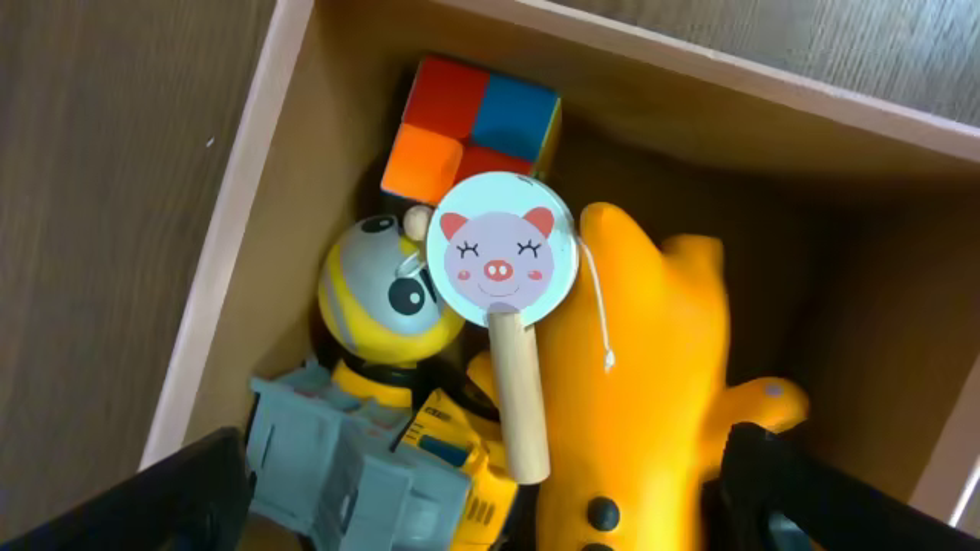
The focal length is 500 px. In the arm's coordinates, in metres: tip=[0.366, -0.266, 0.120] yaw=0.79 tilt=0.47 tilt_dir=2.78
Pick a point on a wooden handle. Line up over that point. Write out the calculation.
Wooden handle: at (512, 339)
Where the gripper would land: (530, 375)
Gap right in the image ≈ -0.006 m
Gap up in the image ≈ 0.011 m
Image right, in the arm's axes = (cos(yaw), sin(yaw)) = (cos(0.79), sin(0.79)) = (0.704, 0.710)
Image up, in the arm's axes = (-sin(yaw), cos(yaw)) = (-0.710, 0.704)
Move = gap right × image right + gap up × image up = -0.006 × (0.704, 0.710) + 0.011 × (-0.710, 0.704) = (-0.012, 0.003) m
New position = tip + move = (0.366, -0.266) + (-0.012, 0.003) = (0.354, -0.263) m
Length of the move = √((-0.012)² + 0.003²) = 0.012 m
Lined up already (within 0.02 m)? 0.012 < 0.02, so yes
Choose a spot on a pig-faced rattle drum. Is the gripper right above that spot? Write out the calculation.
Pig-faced rattle drum: at (501, 251)
Where the gripper would land: (530, 375)
Gap right in the image ≈ -0.009 m
Gap up in the image ≈ 0.039 m
Image right, in the arm's axes = (cos(yaw), sin(yaw)) = (cos(0.79), sin(0.79)) = (0.704, 0.710)
Image up, in the arm's axes = (-sin(yaw), cos(yaw)) = (-0.710, 0.704)
Move = gap right × image right + gap up × image up = -0.009 × (0.704, 0.710) + 0.039 × (-0.710, 0.704) = (-0.034, 0.021) m
New position = tip + move = (0.366, -0.266) + (-0.034, 0.021) = (0.332, -0.245) m
Length of the move = √((-0.034)² + 0.021²) = 0.040 m
Lined up (within 0.02 m)? 0.040 ≥ 0.02, so no
